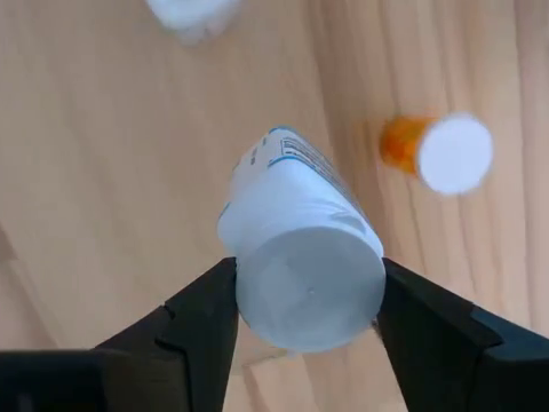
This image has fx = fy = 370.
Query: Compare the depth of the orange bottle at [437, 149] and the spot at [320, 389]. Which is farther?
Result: The spot at [320, 389]
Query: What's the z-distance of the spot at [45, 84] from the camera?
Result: Approx. 19.5 centimeters
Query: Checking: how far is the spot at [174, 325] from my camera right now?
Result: Approx. 6.4 centimeters
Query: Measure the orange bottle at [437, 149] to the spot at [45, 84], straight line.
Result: Approx. 21.7 centimeters
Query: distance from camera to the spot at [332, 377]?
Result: Approx. 32.3 centimeters
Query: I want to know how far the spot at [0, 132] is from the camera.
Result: Approx. 19.8 centimeters
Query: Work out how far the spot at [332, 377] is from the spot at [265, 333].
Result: Approx. 26.4 centimeters
